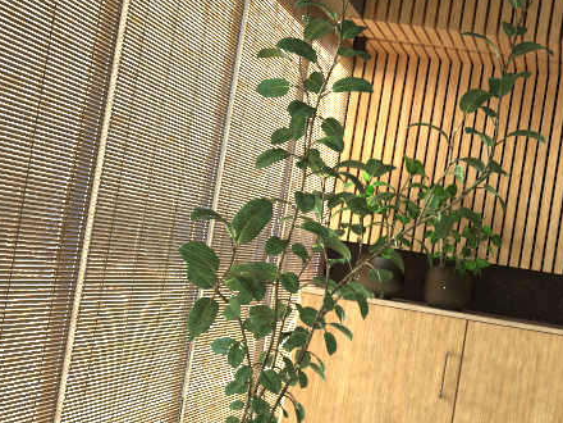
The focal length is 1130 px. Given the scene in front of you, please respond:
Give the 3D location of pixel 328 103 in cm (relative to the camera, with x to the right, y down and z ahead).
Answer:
(33, -75, 787)

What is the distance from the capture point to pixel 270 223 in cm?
717

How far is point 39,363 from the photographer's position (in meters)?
4.08

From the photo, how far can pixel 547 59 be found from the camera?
25.3 ft

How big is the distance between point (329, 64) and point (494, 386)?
2441 millimetres

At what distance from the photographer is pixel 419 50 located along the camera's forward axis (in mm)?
8086

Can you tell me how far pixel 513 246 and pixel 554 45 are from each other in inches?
65.5

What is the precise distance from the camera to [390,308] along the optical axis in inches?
303

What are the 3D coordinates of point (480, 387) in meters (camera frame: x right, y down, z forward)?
(1.34, 1.18, 7.53)

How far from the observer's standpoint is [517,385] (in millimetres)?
7475

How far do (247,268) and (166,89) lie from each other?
0.96 meters

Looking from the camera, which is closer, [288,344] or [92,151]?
[92,151]

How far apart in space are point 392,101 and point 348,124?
14.5 inches

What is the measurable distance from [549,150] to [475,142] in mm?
576

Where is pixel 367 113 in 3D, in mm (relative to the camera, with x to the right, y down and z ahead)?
(662, -748, 8653)

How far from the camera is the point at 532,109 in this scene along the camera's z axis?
27.4ft

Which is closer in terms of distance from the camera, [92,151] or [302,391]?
[92,151]

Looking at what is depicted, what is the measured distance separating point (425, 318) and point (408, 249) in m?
0.80

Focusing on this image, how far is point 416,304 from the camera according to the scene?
793 centimetres

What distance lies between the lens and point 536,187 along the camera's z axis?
8.11 metres

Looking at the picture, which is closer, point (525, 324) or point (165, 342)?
point (165, 342)

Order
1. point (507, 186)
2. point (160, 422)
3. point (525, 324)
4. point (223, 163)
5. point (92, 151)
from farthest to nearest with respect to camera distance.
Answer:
point (507, 186), point (525, 324), point (223, 163), point (160, 422), point (92, 151)

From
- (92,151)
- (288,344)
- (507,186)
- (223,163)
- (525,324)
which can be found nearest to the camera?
(92,151)
